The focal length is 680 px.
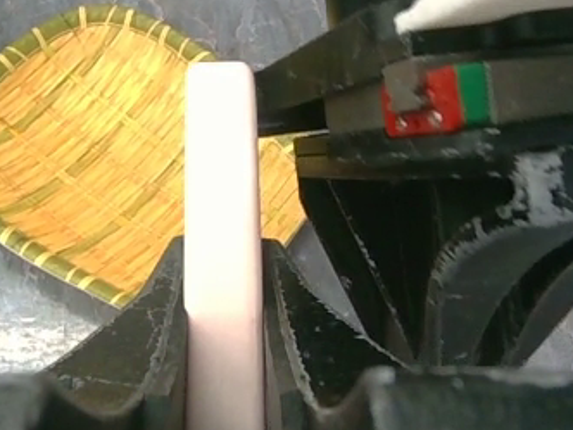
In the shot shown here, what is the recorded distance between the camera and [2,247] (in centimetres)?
37.3

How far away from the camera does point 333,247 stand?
17.8 centimetres

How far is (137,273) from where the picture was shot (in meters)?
0.35

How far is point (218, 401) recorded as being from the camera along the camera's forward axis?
10.1 centimetres

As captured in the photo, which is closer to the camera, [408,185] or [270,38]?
[408,185]

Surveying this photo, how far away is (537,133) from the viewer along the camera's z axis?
0.08 metres

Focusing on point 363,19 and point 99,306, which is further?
point 99,306

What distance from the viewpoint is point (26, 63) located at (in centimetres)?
39.8

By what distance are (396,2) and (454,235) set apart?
3.7 cm

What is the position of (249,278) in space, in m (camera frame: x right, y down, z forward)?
(-0.006, 0.010, 0.107)

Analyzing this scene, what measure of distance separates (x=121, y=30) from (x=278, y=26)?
0.374ft

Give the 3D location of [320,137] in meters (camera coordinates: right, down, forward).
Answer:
(0.008, -0.019, 0.160)

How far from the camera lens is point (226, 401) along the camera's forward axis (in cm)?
10.2

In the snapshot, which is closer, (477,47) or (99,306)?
(477,47)

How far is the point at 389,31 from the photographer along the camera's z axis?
93 mm

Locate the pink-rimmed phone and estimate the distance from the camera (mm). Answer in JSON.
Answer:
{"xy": [220, 158], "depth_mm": 109}

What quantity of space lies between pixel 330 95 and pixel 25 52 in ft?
1.08

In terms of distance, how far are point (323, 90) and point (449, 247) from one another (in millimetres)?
34
